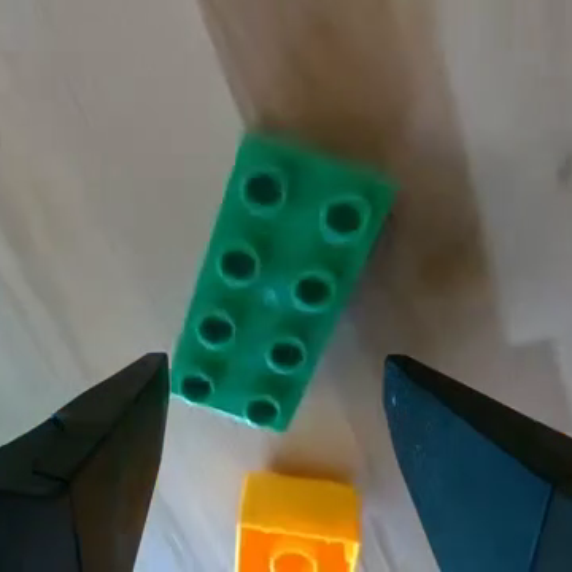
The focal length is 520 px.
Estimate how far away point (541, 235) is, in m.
0.116
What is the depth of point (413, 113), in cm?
11.0
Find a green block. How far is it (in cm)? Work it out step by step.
Pixel: (307, 200)
Opposite edges: (206, 260), (342, 308)
Apparent size = √((342 - 206)² + (308 - 260)²) = 144 px
Physical size ≈ 3.0 cm
Distance from the camera = focal length · physical size / apparent size = 520 · 3.0 / 144 = 10.8 cm
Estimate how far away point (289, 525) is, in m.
0.132
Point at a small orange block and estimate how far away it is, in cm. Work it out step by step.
Pixel: (301, 510)
Opposite edges: (240, 521), (358, 521)
Apparent size = 358 - 240 = 118 px
Physical size ≈ 3.1 cm
Distance from the camera = focal length · physical size / apparent size = 520 · 3.1 / 118 = 13.7 cm
